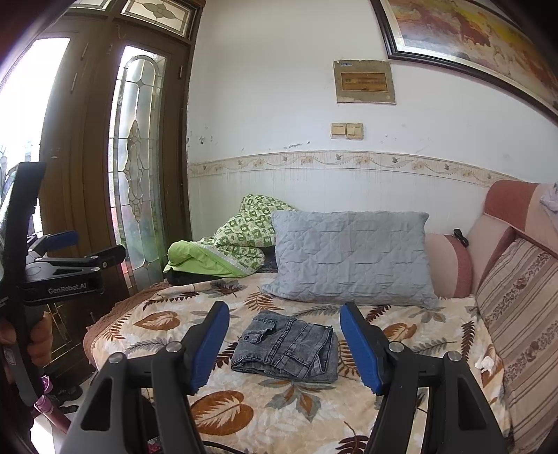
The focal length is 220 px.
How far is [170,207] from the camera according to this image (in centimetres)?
124.9

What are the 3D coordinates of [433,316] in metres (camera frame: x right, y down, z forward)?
(0.539, 0.249, 0.598)

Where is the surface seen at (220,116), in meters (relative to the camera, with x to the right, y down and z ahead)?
(-0.414, -0.871, 1.201)

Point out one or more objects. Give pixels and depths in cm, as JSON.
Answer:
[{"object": "bed", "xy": [436, 335], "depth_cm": 50.4}, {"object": "pillow", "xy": [349, 258], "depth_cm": 75.5}, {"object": "pants", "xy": [286, 349], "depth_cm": 46.6}]

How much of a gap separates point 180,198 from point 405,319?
144.3 cm

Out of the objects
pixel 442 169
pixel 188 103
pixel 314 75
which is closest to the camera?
pixel 442 169

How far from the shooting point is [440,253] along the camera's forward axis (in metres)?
0.764

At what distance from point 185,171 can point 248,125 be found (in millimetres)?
531

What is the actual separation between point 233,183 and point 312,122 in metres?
0.620

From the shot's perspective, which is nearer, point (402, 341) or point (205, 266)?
point (402, 341)

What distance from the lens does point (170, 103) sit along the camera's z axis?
3.441 ft

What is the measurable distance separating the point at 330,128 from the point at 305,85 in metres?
0.319

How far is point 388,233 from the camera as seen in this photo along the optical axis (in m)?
0.750

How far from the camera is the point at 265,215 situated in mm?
1041

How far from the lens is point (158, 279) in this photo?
1214 millimetres

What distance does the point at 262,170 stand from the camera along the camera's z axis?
3.993 ft

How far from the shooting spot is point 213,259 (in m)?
0.868

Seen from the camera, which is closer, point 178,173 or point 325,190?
point 325,190
